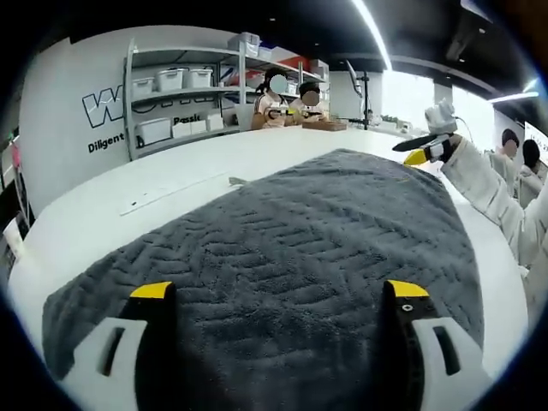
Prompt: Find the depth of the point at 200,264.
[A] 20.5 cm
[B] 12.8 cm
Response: B

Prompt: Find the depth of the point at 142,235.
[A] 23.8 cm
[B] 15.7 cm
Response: B

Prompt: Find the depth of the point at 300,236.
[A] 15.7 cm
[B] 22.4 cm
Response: A

